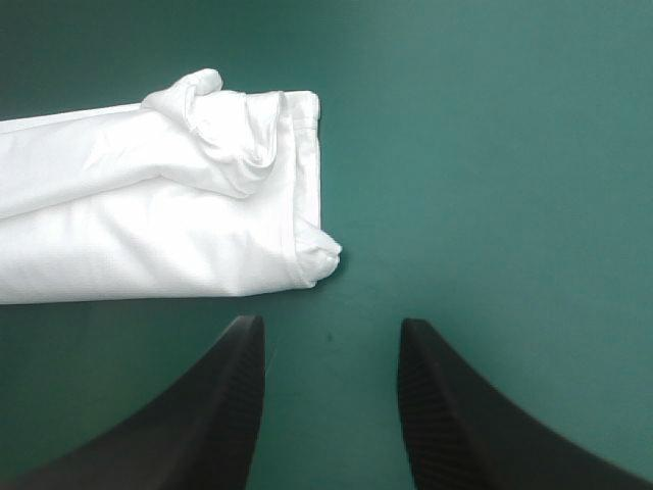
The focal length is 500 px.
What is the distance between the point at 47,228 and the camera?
1.075ft

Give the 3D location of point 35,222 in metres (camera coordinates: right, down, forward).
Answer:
(-0.190, 0.000, 0.332)

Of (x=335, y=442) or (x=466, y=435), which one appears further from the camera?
(x=335, y=442)

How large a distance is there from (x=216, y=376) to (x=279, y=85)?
0.287 meters

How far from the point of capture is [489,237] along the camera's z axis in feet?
0.965

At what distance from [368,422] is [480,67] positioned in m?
0.225

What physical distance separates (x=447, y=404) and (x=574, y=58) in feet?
0.947

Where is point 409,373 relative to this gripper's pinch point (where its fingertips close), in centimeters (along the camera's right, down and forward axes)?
(1.7, 0.0, -1.5)

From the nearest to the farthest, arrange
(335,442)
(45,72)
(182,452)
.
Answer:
(182,452), (335,442), (45,72)

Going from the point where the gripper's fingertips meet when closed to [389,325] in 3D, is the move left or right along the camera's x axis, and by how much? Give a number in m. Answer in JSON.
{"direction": "right", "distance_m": 0.036}

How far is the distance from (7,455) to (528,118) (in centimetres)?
38.9

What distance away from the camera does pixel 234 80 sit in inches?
14.05

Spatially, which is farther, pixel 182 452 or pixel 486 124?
pixel 486 124

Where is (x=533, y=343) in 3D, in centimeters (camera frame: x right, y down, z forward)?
(11.3, 6.6, 27.6)

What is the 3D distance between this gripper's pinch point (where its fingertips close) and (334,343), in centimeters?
18.2

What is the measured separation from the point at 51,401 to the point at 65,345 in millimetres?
36

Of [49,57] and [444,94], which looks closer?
[444,94]

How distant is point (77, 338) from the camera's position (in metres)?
0.334

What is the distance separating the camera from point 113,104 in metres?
0.372

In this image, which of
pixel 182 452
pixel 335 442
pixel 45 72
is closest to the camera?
pixel 182 452

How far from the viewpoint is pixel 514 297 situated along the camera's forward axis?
0.283 m

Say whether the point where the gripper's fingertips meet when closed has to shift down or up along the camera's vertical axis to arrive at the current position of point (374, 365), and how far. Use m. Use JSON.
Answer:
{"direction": "down", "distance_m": 0.051}

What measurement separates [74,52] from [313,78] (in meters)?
0.192

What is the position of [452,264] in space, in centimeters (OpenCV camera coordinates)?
(7.4, 2.6, 29.5)

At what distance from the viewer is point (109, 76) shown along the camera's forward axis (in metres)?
0.379

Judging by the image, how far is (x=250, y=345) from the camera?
0.337ft

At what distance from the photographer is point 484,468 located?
6.4 centimetres
